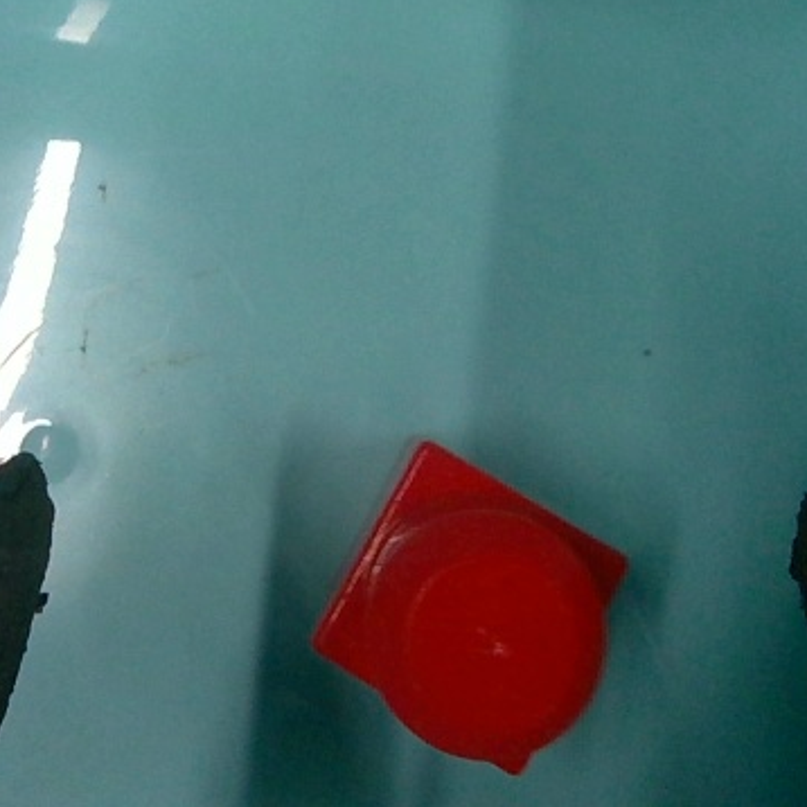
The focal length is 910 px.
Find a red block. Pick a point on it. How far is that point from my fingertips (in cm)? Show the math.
Where the fingertips would meet: pixel (413, 493), depth ~ 10.1 cm
Red block: pixel (469, 636), depth ~ 10.0 cm
Forward = object depth - fingertip depth = 10.0 - 10.1 = -0.1 cm
Right of the fingertips ~ 0.6 cm
Down from the fingertips ~ 1.6 cm
Total distance = sqrt(forward**2 + right**2 + down**2) = sqrt((-0.1)**2 + 0.6**2 + 1.6**2) = 1.7 cm
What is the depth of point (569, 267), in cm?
16.2
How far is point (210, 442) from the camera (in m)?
0.160
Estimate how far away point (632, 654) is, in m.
0.151
